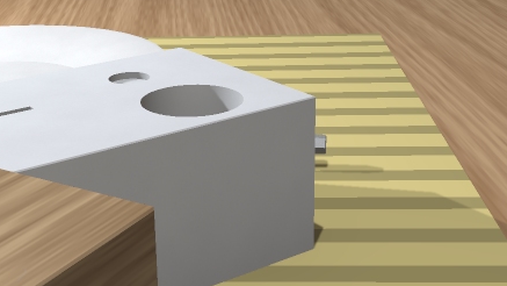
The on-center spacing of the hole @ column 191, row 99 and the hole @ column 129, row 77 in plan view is 0.043 meters.
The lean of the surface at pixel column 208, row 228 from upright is 0 degrees.
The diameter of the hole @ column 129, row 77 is 0.018 meters.
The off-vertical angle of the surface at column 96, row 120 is 90 degrees.
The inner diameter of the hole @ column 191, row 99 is 0.041 meters.
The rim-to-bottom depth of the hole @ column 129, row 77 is 0.003 meters.
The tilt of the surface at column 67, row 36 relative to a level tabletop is 17 degrees.
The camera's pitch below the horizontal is 21 degrees.
